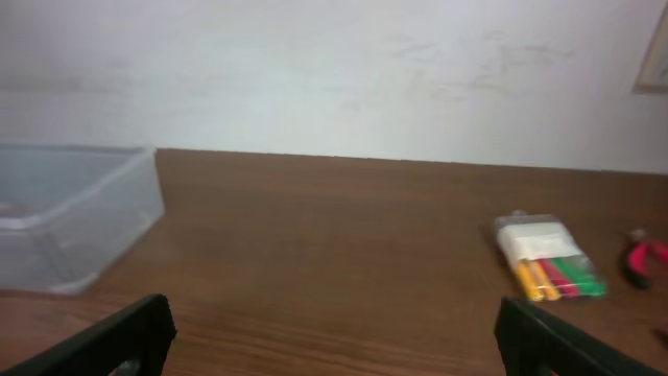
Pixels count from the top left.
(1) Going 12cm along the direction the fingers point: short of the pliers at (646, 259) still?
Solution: Yes
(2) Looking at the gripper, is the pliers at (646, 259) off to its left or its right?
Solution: Right
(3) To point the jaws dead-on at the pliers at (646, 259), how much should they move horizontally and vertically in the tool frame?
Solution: 33.9cm right, 15.1cm down
